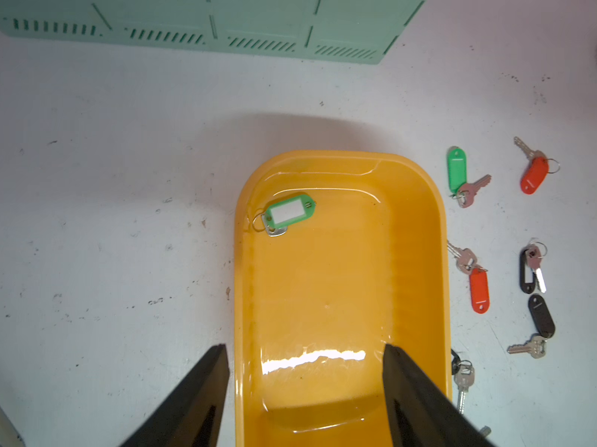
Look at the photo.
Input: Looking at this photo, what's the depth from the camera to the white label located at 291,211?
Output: Roughly 23.4 cm from the viewpoint.
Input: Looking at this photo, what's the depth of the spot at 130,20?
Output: Roughly 19.2 cm from the viewpoint.
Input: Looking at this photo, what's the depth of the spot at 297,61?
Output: Roughly 24.5 cm from the viewpoint.
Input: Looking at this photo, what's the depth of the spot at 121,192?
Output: Roughly 21.5 cm from the viewpoint.
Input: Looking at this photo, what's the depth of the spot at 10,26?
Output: Roughly 19.1 cm from the viewpoint.
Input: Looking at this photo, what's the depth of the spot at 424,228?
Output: Roughly 21.6 cm from the viewpoint.
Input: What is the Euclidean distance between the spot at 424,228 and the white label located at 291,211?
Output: approx 11.8 cm
